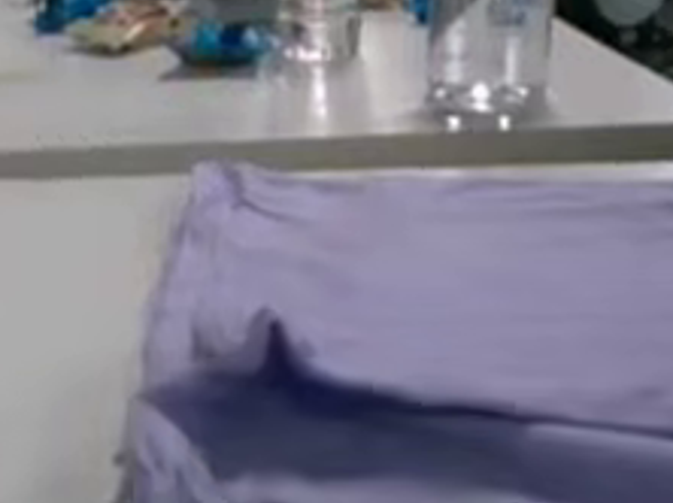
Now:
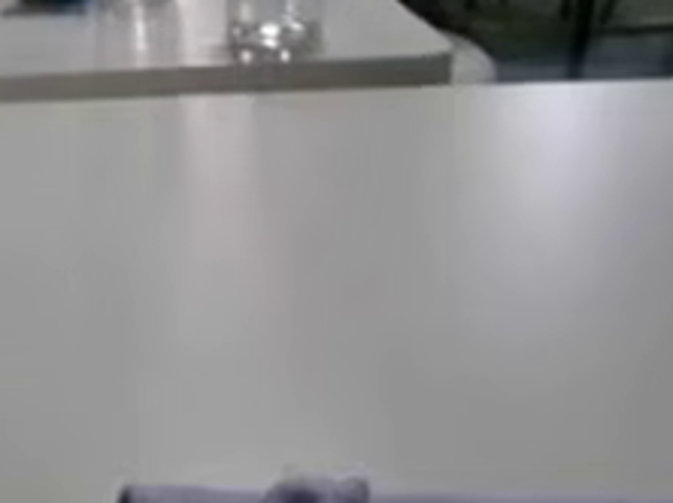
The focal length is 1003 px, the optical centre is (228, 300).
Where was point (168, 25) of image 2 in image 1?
[352, 89]
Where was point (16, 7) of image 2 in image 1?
[178, 71]
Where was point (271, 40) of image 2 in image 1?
[482, 104]
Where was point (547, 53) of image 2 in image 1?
out of view
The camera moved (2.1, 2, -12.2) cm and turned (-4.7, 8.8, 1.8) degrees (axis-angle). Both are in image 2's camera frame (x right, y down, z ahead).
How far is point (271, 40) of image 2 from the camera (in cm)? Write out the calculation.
Match in image 1: (482, 104)
Lens distortion: small
Without the rotation = (482, 104) rotated by (4.7, -8.8, -1.8) degrees = (319, 18)
Parallax in x = 319 - 271 = 48 px
Pixels from centre = 319 - 228 = 91 px
Depth = (focal length × move right - pixels from centre × move ahead) / parallax = (1003 × 2.1 - 91 × (-12.2)) / 48 = (2106.3 - (-1110.2)) / 48 = 3216.5 / 48 = 67.0 cm
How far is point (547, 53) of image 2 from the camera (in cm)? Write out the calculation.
Match in image 1: out of view, so can't triangulate
Depth by eye ≈ 325.0 cm
